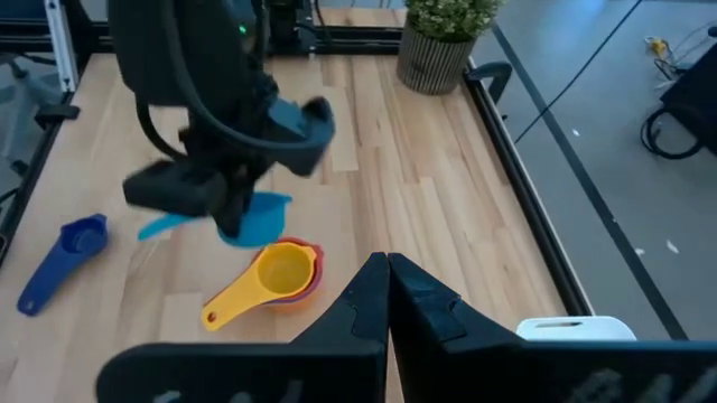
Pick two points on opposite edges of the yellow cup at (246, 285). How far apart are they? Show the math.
Physical size ≈ 12.9 cm
Edges: (207, 303), (315, 255)
Size in pixels = sqrt((315 - 207)^2 + (303 - 255)^2) = 118 px
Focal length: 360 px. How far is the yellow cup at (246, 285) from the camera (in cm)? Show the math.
Distance = focal length * physical size / size in pixels = 360 * 12.9 / 118 = 39.4 cm
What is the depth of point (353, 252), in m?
0.507
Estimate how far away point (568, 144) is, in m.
2.000
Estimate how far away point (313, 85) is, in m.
0.693
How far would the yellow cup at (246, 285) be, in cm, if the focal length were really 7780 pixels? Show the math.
Distance = focal length * physical size / size in pixels = 7780 * 12.9 / 118 = 850.5 cm
